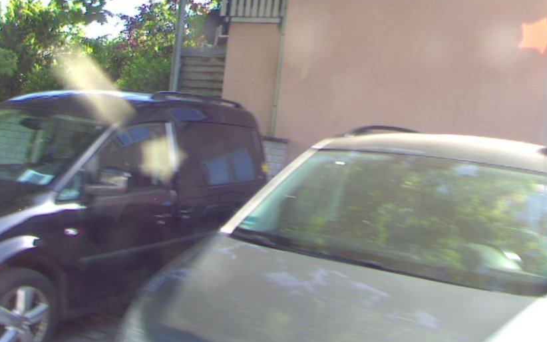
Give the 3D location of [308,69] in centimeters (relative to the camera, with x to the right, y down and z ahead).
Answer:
(63, -183, 1232)

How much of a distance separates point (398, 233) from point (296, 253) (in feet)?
3.95

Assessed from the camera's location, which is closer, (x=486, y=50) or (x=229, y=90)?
(x=486, y=50)

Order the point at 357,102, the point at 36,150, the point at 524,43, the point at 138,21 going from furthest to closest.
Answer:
the point at 138,21 → the point at 357,102 → the point at 524,43 → the point at 36,150

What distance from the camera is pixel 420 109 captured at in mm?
11389

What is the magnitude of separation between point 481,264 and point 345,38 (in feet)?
31.2

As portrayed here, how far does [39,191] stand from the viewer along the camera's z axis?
4253 mm

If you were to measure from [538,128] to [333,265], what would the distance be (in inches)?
345

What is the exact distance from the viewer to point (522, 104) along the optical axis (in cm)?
1068

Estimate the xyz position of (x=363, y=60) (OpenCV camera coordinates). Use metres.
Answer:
(1.59, -1.91, 11.85)

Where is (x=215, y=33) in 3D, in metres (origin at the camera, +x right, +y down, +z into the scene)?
(-1.24, -2.79, 13.75)

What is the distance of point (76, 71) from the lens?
2806 centimetres

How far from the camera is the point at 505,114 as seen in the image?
10804 millimetres

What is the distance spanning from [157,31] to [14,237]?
73.5 feet

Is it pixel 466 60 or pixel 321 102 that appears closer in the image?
pixel 466 60

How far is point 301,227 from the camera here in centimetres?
329

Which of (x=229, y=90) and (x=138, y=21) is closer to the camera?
(x=229, y=90)

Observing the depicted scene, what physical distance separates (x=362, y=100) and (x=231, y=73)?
296 cm

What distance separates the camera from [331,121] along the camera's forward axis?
39.7ft

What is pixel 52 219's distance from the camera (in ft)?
13.4

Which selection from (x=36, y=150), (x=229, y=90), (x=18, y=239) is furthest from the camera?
(x=229, y=90)

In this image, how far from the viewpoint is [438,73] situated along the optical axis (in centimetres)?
1127

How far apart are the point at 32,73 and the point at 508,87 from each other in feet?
77.3
